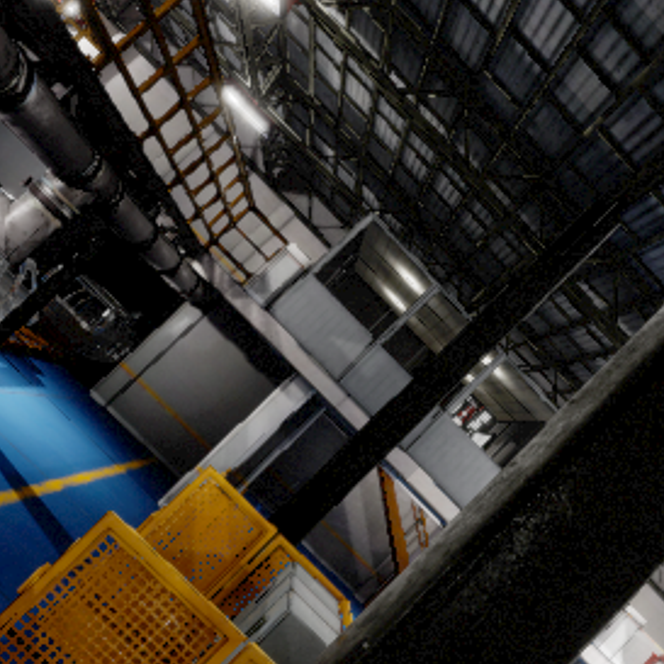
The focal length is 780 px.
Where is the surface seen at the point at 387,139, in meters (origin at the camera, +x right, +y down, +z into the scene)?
(1.50, -4.39, 18.93)

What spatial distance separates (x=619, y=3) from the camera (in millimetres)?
9080

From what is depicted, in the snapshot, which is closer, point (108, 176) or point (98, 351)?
point (108, 176)

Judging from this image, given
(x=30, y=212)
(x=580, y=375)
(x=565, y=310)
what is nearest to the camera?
(x=30, y=212)

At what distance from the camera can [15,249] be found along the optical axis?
8.83m

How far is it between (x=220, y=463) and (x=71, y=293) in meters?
8.68

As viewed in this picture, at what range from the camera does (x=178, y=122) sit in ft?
95.6

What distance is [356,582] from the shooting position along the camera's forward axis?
2736 cm

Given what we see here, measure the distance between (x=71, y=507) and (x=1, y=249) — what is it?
4.48 m

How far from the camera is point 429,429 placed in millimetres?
15997

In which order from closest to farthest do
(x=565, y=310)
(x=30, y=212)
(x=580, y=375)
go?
(x=30, y=212) → (x=565, y=310) → (x=580, y=375)

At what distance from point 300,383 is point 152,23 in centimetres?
887

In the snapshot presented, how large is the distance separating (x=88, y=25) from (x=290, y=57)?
19.7ft

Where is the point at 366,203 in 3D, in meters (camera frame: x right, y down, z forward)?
(1.28, -3.79, 24.54)

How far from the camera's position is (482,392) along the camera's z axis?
20.8 m

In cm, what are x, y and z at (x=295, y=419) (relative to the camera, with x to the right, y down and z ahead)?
(-76, 233, 1992)

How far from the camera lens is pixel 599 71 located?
33.4 feet

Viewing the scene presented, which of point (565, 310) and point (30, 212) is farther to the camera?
point (565, 310)

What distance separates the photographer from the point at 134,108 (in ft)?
95.7

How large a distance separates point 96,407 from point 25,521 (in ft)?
30.5

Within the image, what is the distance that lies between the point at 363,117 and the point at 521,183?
18.3 ft

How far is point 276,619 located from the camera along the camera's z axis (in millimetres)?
5722
